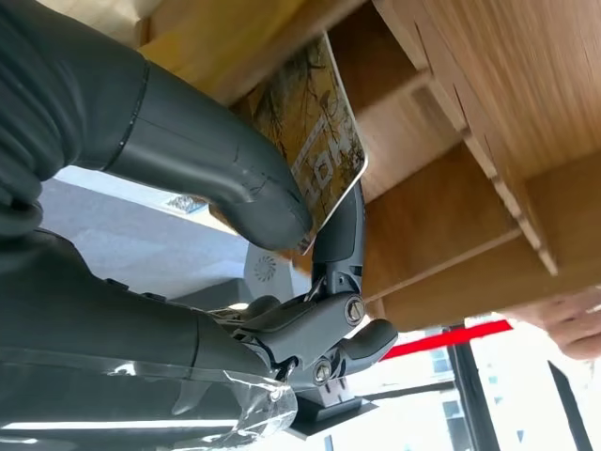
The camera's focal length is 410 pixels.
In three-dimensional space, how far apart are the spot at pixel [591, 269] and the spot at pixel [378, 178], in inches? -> Approx. 4.4 in
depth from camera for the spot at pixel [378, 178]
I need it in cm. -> Approx. 21.3 cm
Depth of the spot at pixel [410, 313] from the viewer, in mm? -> Approx. 229 mm
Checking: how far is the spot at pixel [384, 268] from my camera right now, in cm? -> Approx. 21.2 cm
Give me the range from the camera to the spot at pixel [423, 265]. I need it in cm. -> Approx. 20.0 cm
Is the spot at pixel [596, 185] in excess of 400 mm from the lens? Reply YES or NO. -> NO
